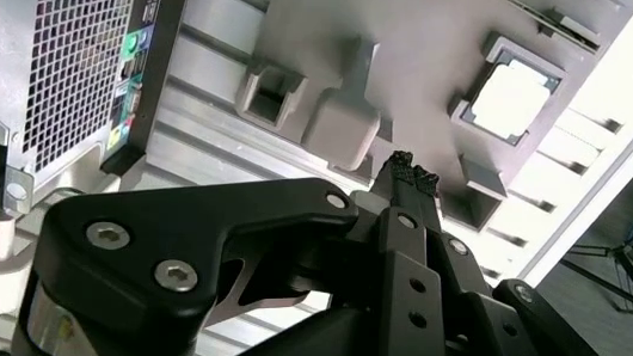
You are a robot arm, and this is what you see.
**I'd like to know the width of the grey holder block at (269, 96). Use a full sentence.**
The grey holder block at (269, 96) is approximately 3.7 cm in width.

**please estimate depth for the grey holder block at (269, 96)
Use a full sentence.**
From where the picture was taken, the grey holder block at (269, 96) is about 33.3 cm away.

